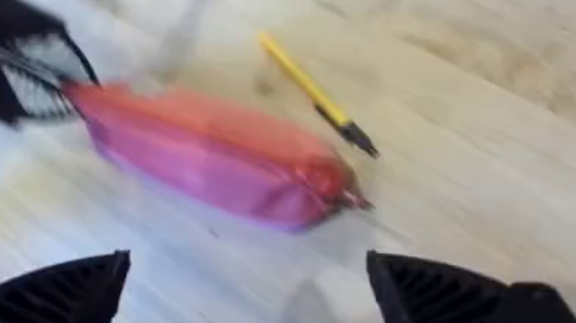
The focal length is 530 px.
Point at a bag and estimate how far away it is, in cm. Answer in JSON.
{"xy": [238, 158], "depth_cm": 36.4}
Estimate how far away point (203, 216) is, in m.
0.45
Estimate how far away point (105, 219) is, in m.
0.48
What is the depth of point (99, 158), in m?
0.49
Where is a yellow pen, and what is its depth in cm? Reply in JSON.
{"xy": [328, 109], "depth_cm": 42.1}
